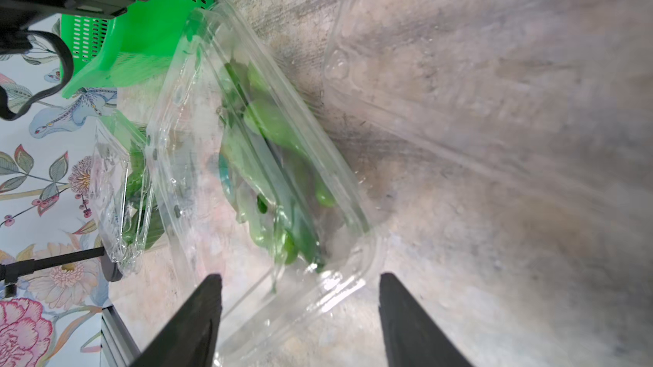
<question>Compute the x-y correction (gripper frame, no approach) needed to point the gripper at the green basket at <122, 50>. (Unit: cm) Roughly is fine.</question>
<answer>15 centimetres to the left and 6 centimetres up.</answer>
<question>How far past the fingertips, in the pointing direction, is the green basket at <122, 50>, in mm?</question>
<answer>Approx. 167 millimetres.</answer>
